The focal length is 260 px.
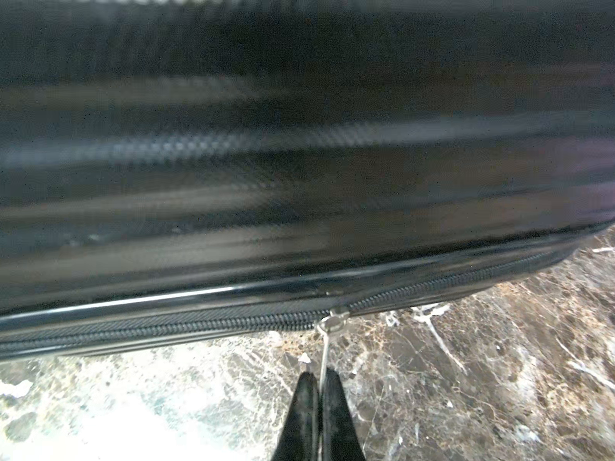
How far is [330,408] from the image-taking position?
7.2cm

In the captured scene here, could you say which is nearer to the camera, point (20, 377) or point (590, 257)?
point (20, 377)

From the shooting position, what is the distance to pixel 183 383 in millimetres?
185

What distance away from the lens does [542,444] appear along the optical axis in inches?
7.06

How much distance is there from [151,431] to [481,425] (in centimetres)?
23.1

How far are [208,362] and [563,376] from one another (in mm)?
280

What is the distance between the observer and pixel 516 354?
0.674 feet

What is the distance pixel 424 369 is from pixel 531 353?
94mm

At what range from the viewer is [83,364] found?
7.35 inches

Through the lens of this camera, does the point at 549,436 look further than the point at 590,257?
No

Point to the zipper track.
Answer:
[188,325]

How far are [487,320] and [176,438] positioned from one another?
252 mm

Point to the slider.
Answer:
(334,315)

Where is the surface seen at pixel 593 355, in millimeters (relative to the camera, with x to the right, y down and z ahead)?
(239, 98, 208)

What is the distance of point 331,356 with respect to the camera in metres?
0.198

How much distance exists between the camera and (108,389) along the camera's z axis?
0.594 feet

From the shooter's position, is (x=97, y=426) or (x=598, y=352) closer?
(x=97, y=426)

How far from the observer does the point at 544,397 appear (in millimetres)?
193

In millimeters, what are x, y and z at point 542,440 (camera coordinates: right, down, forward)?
(171, 142, 180)
